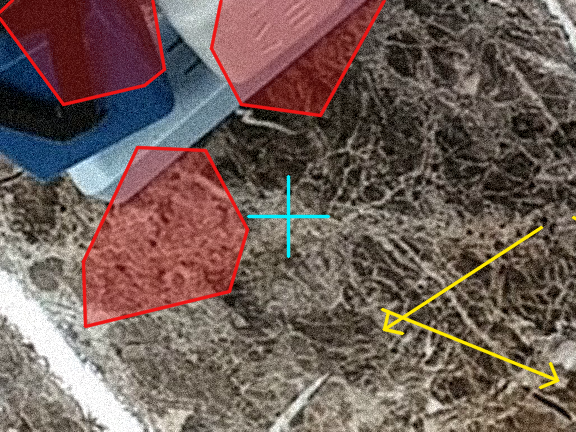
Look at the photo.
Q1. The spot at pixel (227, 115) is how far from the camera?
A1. approx. 312 mm

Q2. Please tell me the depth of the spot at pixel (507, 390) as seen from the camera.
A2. approx. 269 mm

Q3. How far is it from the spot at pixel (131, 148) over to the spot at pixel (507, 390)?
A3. approx. 166 mm

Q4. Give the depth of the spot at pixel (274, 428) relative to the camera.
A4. approx. 286 mm

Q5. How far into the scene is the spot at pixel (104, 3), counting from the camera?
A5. approx. 223 mm

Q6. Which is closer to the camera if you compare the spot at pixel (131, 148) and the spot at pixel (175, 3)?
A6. the spot at pixel (175, 3)

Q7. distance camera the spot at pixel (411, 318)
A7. approx. 282 mm

